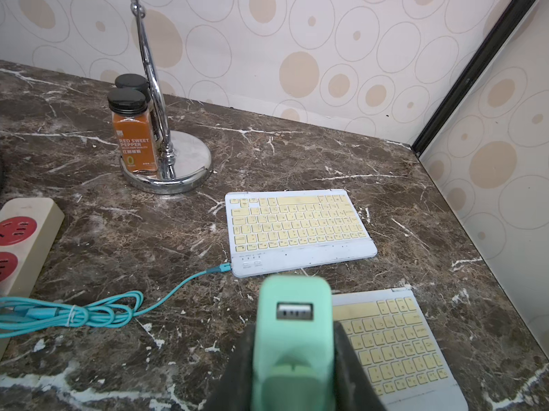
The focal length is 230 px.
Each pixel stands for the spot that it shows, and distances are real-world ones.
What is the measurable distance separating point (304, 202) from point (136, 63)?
0.522m

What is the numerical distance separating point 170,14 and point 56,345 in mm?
583

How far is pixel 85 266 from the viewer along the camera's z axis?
30.1 cm

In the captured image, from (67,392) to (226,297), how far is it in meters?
0.157

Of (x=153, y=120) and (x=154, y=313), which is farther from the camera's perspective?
(x=153, y=120)

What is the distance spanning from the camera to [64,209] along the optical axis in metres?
0.344

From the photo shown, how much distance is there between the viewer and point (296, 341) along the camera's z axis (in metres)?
0.073

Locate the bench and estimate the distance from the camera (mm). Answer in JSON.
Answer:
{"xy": [321, 150], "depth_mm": 567}

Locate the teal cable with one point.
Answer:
(108, 312)

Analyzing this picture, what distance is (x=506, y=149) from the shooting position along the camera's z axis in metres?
0.470

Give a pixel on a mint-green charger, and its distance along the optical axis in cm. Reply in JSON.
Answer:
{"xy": [291, 359], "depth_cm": 7.2}

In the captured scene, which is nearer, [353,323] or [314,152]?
[353,323]

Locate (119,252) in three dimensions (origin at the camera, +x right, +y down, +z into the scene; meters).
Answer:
(-0.200, 0.057, 0.318)

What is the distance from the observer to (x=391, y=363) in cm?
28.0

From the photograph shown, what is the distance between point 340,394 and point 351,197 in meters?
0.436

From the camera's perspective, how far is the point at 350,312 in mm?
312

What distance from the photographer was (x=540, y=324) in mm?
384

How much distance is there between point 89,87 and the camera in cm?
54.3

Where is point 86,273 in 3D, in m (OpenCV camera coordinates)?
(-0.223, 0.076, 0.296)

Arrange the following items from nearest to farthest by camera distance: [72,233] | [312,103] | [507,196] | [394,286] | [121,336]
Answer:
[121,336] < [72,233] < [394,286] < [507,196] < [312,103]

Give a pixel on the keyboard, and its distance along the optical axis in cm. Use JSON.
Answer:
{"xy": [296, 224], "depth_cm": 39.3}
